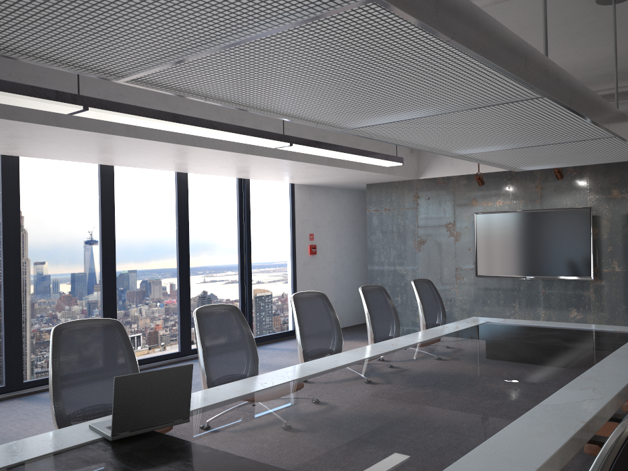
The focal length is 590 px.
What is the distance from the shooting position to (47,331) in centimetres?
665

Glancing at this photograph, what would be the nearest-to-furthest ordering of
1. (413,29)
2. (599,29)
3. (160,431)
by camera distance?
1. (413,29)
2. (160,431)
3. (599,29)

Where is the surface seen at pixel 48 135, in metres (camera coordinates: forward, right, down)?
(5.14, -2.29, -0.86)

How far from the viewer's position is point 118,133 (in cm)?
520

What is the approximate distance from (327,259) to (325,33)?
8510 mm

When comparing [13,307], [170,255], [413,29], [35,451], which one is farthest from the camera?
[170,255]

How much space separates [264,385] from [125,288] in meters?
4.53

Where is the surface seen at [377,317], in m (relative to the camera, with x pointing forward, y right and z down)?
(5.29, 0.56, 0.73)

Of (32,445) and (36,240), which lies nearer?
(32,445)

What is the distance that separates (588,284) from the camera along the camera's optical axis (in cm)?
781

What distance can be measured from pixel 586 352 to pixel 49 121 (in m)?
4.42

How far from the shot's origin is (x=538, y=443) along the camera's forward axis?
7.69 ft

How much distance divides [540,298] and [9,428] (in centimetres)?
659

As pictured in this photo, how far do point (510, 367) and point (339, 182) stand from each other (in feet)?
20.1

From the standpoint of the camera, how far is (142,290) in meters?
7.64

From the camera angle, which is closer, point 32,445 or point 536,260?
point 32,445

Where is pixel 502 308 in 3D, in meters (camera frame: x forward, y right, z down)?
(8.54, 2.73, 1.05)

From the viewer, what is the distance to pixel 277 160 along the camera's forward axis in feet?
22.7

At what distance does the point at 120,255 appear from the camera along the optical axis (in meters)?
7.40

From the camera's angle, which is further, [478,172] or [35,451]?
[478,172]

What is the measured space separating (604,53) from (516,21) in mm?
1453

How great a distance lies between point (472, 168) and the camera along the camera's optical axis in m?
8.82

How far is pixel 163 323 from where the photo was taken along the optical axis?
25.8 ft
